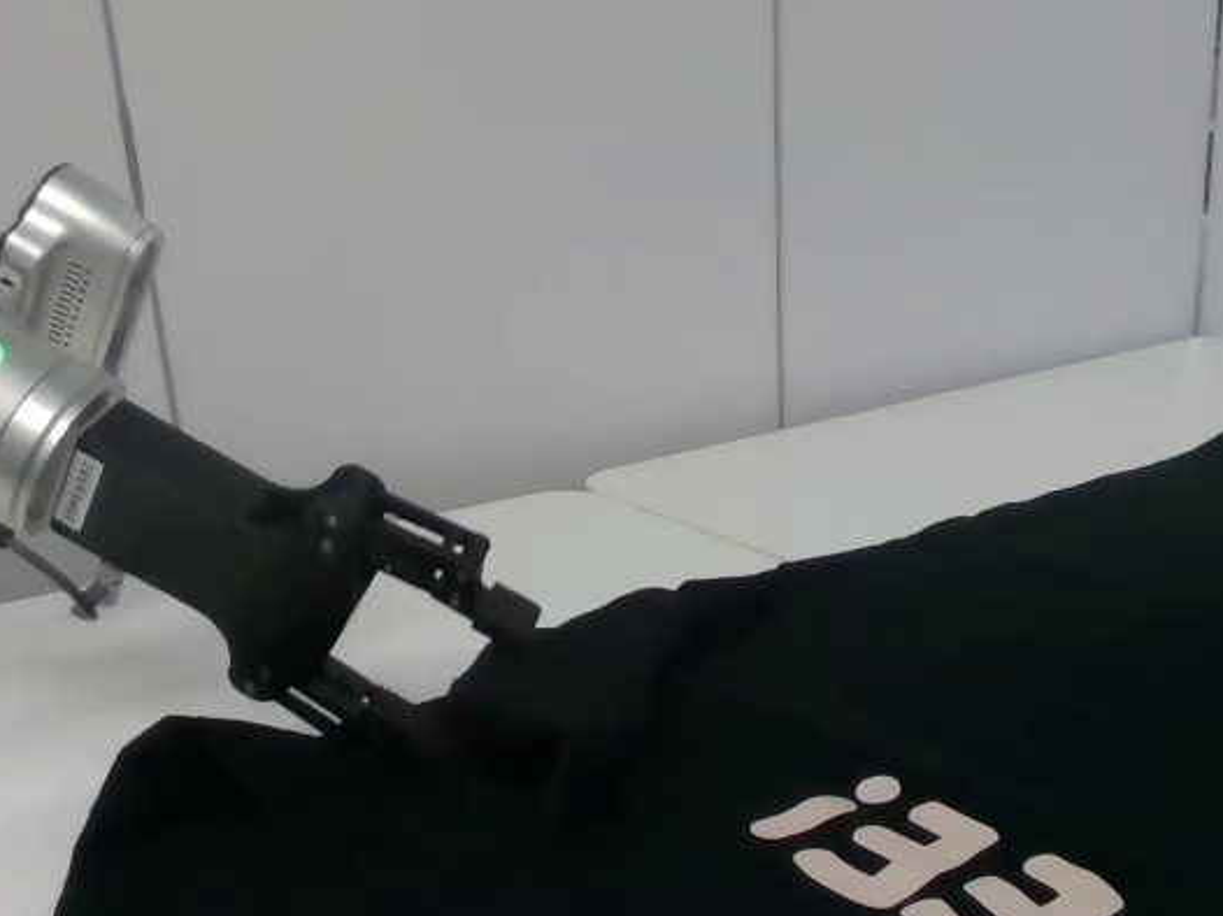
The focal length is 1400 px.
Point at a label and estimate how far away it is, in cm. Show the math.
Location: (87, 470)
Endpoints: (65, 527), (90, 459)
Span in pixels = √((90 - 65)² + (527 - 459)²) = 72 px
True span ≈ 2.3 cm
Distance from the camera = focal length × true span / span in pixels = 1400 × 2.3 / 72 = 44.7 cm
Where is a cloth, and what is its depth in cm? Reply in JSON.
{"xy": [928, 819], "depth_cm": 42.1}
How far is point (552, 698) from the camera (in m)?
0.496
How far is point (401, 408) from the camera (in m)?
0.832
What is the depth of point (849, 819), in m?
0.425
